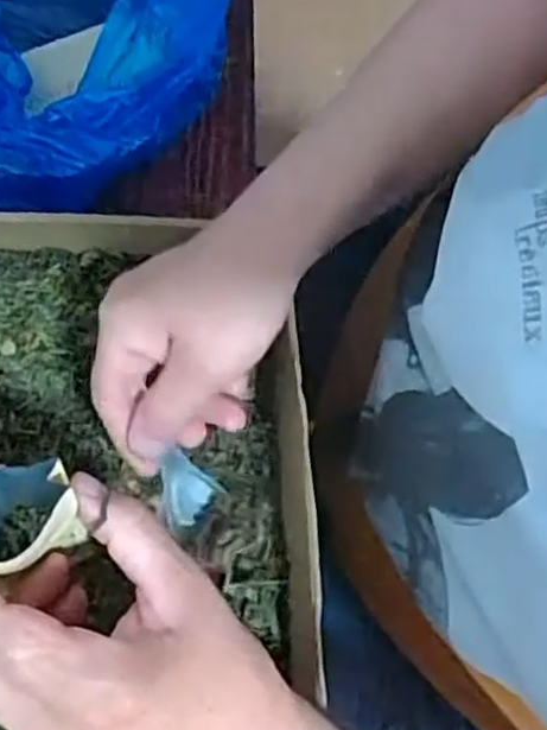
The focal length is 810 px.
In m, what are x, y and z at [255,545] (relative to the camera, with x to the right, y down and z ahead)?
(-0.010, 0.084, 0.400)

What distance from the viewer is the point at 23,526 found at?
0.320 m

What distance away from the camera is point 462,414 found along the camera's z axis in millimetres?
314

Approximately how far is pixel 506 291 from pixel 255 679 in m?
0.162

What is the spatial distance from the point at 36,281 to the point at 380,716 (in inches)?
11.51

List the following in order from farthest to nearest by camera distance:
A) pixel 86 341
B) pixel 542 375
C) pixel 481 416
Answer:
1. pixel 86 341
2. pixel 481 416
3. pixel 542 375

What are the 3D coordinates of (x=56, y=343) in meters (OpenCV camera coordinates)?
(-0.115, -0.012, 0.415)

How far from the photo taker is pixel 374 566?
1.540 ft

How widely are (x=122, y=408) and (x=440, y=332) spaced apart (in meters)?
0.144

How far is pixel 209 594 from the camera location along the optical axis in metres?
0.310

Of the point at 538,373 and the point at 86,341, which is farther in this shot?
the point at 86,341

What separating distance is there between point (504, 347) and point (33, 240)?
9.68 inches

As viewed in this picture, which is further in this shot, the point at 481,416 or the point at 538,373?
the point at 481,416

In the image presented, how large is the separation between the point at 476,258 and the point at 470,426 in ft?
0.201

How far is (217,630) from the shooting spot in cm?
30.6

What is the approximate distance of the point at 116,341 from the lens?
1.137 feet

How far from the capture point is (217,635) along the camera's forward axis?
0.305 m

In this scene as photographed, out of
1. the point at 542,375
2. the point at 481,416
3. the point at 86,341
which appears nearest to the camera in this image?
the point at 542,375

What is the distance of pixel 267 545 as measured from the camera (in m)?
0.399

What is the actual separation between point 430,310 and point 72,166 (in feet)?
0.637

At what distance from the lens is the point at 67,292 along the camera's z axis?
41.6 cm

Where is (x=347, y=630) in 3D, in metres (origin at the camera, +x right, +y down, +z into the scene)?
(0.037, 0.144, 0.474)
